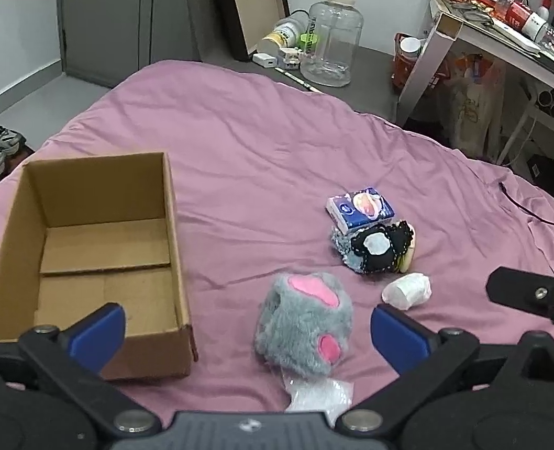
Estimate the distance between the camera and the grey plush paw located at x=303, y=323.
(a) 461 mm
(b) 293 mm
b
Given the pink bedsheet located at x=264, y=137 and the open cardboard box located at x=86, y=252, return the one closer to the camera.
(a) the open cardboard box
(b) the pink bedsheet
a
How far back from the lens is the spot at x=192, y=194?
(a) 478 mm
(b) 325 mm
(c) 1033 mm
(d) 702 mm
a
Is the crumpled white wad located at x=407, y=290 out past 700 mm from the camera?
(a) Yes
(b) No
b
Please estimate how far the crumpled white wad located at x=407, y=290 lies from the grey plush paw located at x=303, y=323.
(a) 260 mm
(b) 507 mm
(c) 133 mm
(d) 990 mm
c
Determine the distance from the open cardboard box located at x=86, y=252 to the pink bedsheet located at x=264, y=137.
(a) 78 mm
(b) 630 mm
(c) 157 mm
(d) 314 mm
d
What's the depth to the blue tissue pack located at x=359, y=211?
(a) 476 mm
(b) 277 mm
a
